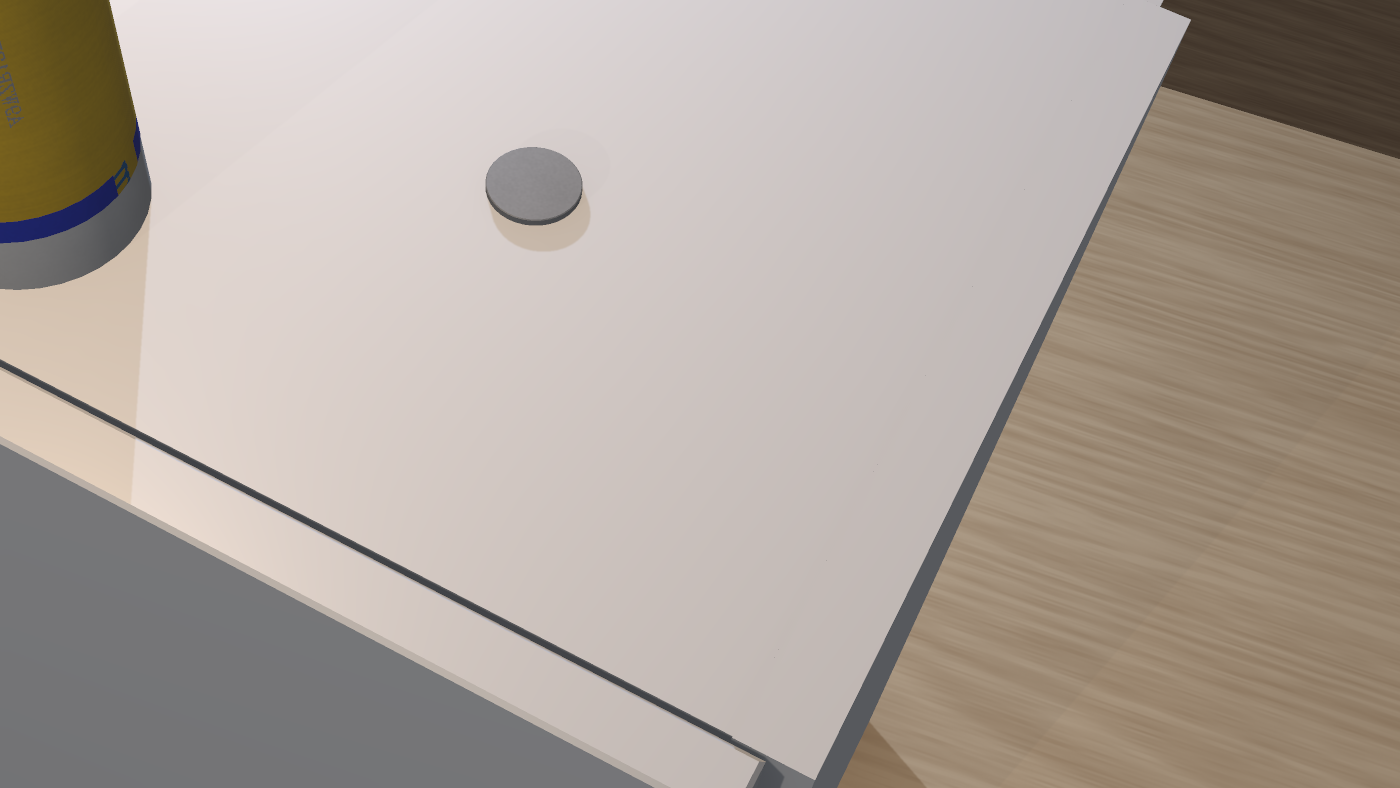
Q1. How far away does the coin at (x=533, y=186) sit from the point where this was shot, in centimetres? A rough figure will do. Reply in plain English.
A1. The coin at (x=533, y=186) has a depth from the camera of 38cm.

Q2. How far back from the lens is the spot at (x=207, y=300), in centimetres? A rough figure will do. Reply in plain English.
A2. The depth of the spot at (x=207, y=300) is 35cm.

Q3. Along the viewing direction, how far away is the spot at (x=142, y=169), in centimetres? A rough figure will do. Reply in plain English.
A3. The range from the camera to the spot at (x=142, y=169) is 36cm.

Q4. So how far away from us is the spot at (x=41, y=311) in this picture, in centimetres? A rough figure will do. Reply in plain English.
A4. Measured from the camera, the spot at (x=41, y=311) is 35cm away.

